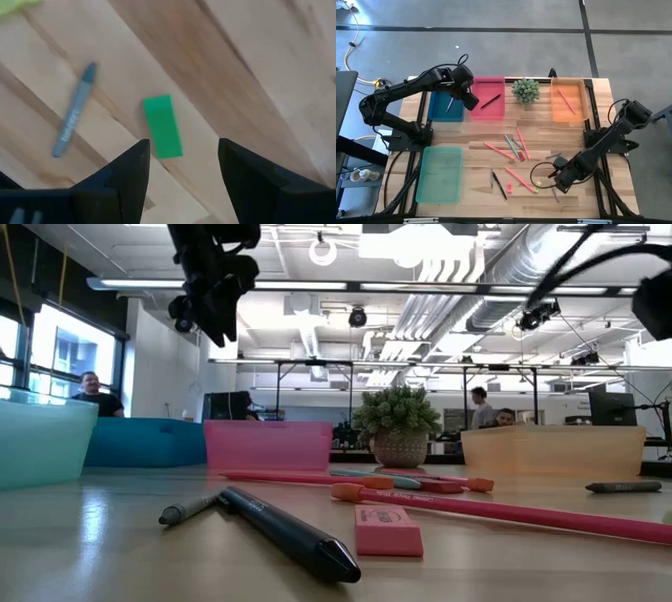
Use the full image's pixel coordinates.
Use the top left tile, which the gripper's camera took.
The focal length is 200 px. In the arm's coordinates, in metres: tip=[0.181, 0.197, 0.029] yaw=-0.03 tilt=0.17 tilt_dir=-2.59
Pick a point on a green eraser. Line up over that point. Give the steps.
Green eraser: pixel (162, 126)
Going straight down, the gripper lands at: (190, 114)
Error right in the picture ≈ -0.020 m
Error up in the picture ≈ -0.011 m
Picture right, in the arm's axes = (cos(yaw), sin(yaw)) = (cos(-0.03), sin(-0.03)) = (1.000, -0.030)
Picture up, in the arm's axes = (-sin(yaw), cos(yaw)) = (0.030, 1.000)
Move = error right × picture right + error up × picture up = -0.020 × (1.000, -0.030) + (-0.011) × (0.030, 1.000) = (-0.020, -0.010) m
Goal = tip + move = (0.181, 0.197) + (-0.020, -0.010) = (0.161, 0.187) m
Length of the move = √((-0.020)² + (-0.010)²) = 0.022 m
Lined up before moving (within 0.02 m)? 0.022 ≥ 0.02, so no
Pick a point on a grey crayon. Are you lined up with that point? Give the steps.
Grey crayon: pixel (74, 118)
Going straight down, the gripper lands at: (190, 114)
Error right in the picture ≈ -0.087 m
Error up in the picture ≈ -0.008 m
Picture right, in the arm's axes = (cos(yaw), sin(yaw)) = (cos(-0.03), sin(-0.03)) = (1.000, -0.030)
Picture up, in the arm's axes = (-sin(yaw), cos(yaw)) = (0.030, 1.000)
Move = error right × picture right + error up × picture up = -0.087 × (1.000, -0.030) + (-0.008) × (0.030, 1.000) = (-0.087, -0.005) m
Goal = tip + move = (0.181, 0.197) + (-0.087, -0.005) = (0.094, 0.192) m
Length of the move = √((-0.087)² + (-0.005)²) = 0.087 m
Lined up (within 0.02 m)? 0.087 ≥ 0.02, so no
